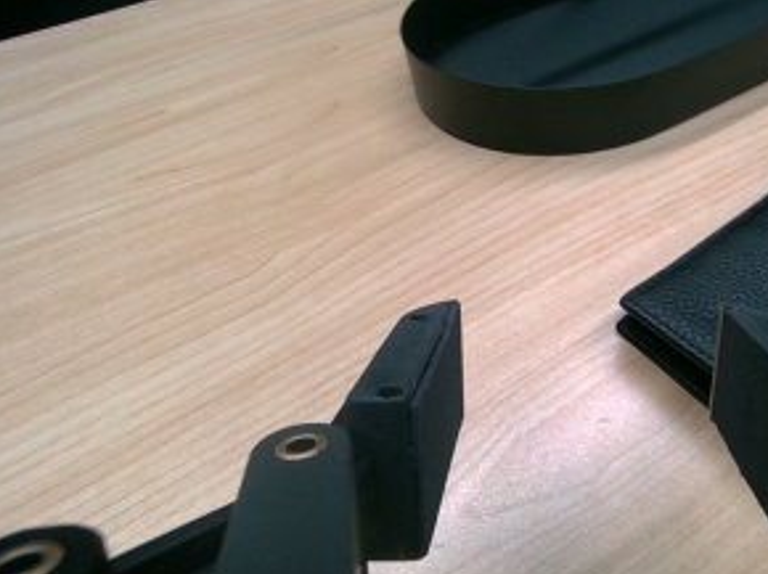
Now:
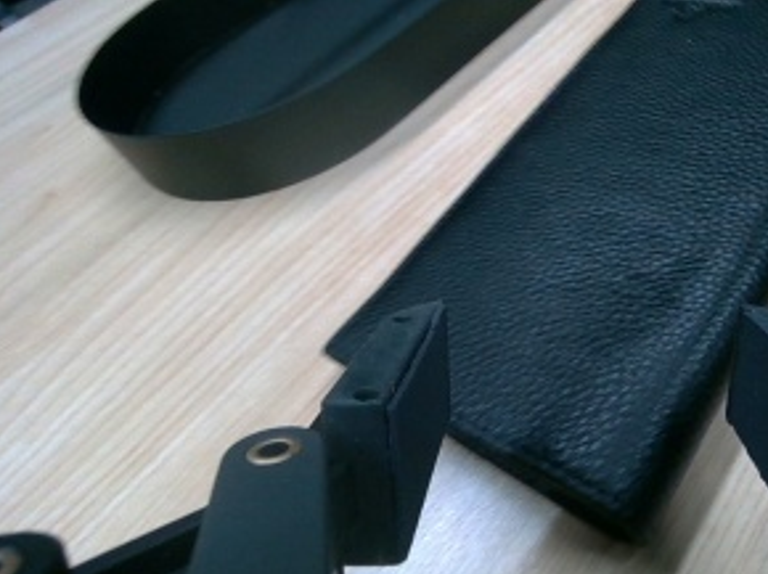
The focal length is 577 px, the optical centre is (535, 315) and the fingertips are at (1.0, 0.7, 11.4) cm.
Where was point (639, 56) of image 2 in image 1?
out of view
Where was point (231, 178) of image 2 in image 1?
[509, 134]
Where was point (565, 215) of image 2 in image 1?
out of view
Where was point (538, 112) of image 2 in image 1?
out of view
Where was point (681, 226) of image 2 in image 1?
out of view
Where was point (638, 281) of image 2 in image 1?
out of view
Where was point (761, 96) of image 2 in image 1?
out of view
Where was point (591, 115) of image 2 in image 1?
out of view
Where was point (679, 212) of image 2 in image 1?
out of view
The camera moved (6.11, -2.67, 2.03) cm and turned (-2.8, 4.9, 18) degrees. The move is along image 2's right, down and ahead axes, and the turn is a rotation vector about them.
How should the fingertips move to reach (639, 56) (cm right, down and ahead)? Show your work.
Same point in image 1: out of view, so can't triangulate
Depth by eye: about 19.3 cm
Right of the camera = (x - centre x) * depth / focal length = (639 - 535) * 19.3 / 577 = 3.5 cm
Down from the camera = (y - centre y) * depth / focal length = (56 - 315) * 19.3 / 577 = -8.7 cm
Offset = (right, down, depth) - fingertips = (3.5, -8.7, 19.3) - (1.0, 0.7, 11.4) = (2.5, -9.4, 7.9) cm
Would closing now pinch that exact spot? no
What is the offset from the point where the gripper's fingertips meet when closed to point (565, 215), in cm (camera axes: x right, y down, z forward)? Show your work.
Same point in image 1: out of view, so can't triangulate
Depth by eye: about 16.1 cm
Right of the camera = (x - centre x) * depth / focal length = (565 - 535) * 16.1 / 577 = 0.8 cm
Down from the camera = (y - centre y) * depth / focal length = (215 - 315) * 16.1 / 577 = -2.8 cm
Offset = (right, down, depth) - fingertips = (0.8, -2.8, 16.1) - (1.0, 0.7, 11.4) = (-0.2, -3.5, 4.7) cm
Would closing now pinch that exact spot? no
